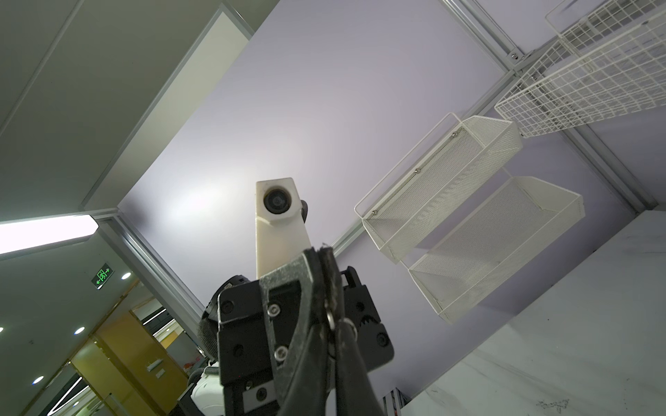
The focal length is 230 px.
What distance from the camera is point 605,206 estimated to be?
55.0 cm

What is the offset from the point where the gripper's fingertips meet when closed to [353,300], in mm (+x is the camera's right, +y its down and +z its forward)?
(19, 17, 76)

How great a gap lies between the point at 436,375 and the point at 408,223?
453 millimetres

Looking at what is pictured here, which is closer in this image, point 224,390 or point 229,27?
point 224,390

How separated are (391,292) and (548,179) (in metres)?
0.461

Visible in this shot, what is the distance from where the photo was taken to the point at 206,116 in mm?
655

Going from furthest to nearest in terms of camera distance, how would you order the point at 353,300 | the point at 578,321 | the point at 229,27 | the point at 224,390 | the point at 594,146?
the point at 229,27 → the point at 594,146 → the point at 578,321 → the point at 353,300 → the point at 224,390

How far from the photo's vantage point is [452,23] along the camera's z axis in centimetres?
55.6

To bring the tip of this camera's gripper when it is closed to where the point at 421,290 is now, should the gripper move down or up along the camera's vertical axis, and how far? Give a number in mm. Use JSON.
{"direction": "down", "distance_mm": 134}

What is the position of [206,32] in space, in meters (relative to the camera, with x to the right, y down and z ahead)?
(-0.439, -0.568, 0.836)

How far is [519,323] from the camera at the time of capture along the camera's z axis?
52.9cm

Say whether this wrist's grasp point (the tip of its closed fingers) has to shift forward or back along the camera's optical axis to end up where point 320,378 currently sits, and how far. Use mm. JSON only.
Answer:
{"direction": "back", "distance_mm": 28}

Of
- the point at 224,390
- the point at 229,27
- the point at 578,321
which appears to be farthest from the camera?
the point at 229,27

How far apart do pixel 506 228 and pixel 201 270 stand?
2.685 feet

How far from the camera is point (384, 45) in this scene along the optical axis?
0.580 meters

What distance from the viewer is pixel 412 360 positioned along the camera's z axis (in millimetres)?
630

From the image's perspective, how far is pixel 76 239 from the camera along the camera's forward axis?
563 mm

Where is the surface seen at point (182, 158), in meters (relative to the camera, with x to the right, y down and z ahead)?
(-0.422, -0.115, 0.674)

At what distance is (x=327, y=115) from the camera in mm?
610

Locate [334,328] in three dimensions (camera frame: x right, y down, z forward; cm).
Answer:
(0.2, 4.6, 9.1)

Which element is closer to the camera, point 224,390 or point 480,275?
point 224,390

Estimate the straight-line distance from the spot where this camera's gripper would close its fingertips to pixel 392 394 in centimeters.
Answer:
74.4

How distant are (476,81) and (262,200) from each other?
2.012 ft

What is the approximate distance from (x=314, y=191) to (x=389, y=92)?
30.2 centimetres

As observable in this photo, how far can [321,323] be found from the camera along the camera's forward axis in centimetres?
9.0

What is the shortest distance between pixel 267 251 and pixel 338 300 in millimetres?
100

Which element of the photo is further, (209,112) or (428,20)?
(209,112)
